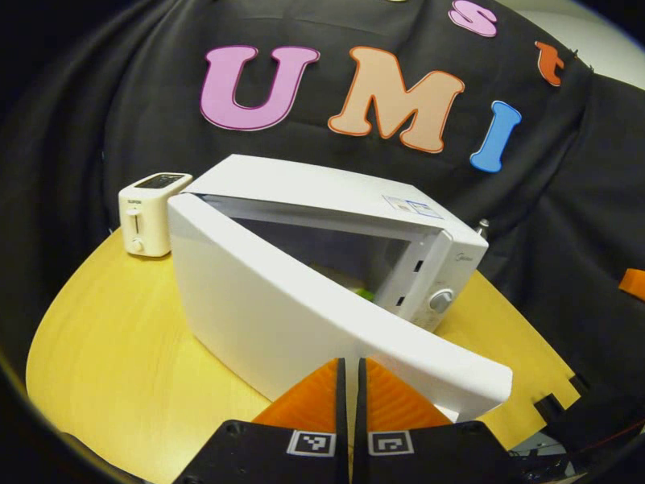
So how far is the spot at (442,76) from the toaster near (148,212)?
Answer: Estimated: 798 millimeters.
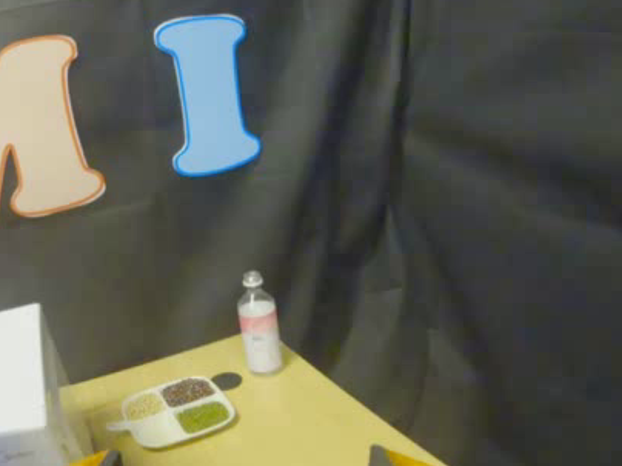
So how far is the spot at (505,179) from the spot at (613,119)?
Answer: Estimated: 233 millimeters.
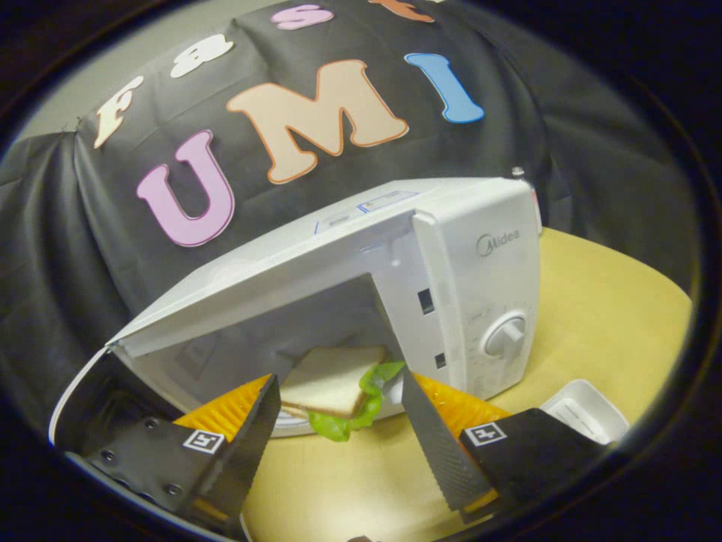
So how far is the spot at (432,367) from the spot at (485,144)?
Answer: Estimated: 654 millimeters.
